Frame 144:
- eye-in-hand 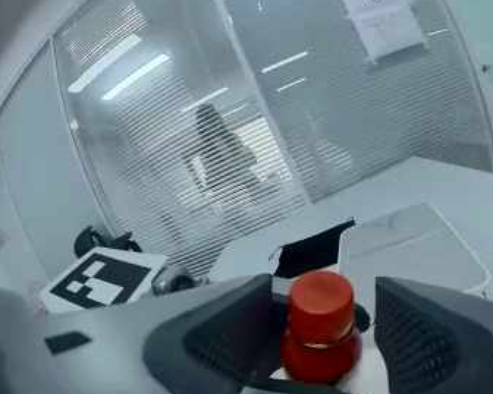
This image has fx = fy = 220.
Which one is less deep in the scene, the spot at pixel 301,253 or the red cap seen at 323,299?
The red cap seen at 323,299 is nearer.
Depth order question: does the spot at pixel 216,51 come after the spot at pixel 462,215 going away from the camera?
Yes
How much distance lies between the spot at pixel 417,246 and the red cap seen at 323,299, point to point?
Straight line: 0.282 m.
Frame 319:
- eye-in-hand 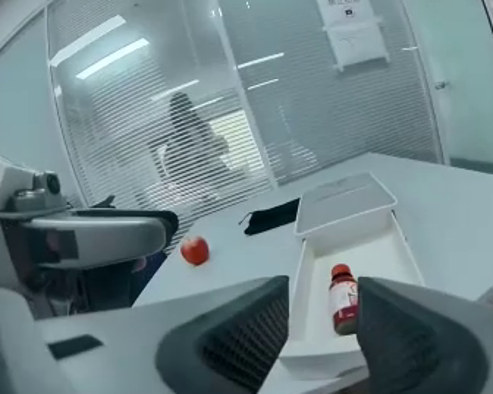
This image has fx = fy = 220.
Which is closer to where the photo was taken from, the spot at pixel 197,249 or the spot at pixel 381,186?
I'd say the spot at pixel 381,186.
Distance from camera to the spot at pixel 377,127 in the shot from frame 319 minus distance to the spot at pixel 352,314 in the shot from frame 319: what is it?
That's about 0.784 m.
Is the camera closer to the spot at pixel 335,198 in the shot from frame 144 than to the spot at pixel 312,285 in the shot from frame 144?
No
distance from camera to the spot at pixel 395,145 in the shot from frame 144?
Its depth is about 0.802 m.
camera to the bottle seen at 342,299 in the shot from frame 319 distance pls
Its depth is about 0.237 m.
